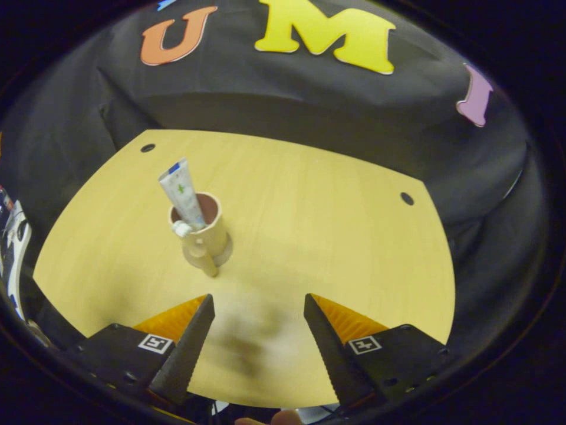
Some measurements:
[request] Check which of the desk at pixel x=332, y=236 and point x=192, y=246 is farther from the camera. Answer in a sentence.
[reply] In terms of distance to the camera, between the desk at pixel x=332, y=236 and point x=192, y=246 the larger belongs to the desk at pixel x=332, y=236.
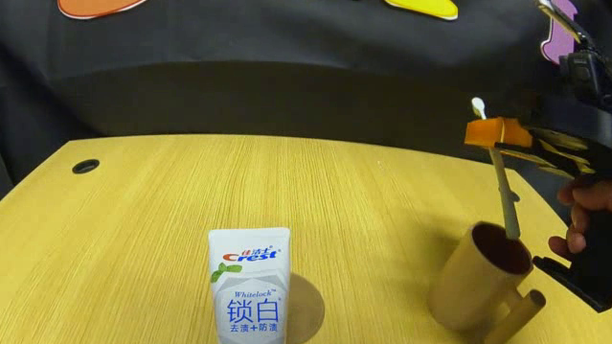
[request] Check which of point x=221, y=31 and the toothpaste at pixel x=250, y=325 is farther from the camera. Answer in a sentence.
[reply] In terms of distance to the camera, between point x=221, y=31 and the toothpaste at pixel x=250, y=325 the larger belongs to point x=221, y=31.
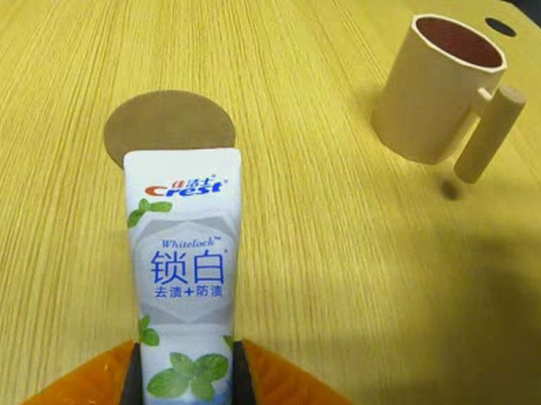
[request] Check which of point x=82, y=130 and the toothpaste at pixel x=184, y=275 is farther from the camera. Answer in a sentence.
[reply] In terms of distance to the camera, between point x=82, y=130 and the toothpaste at pixel x=184, y=275 the larger belongs to point x=82, y=130.
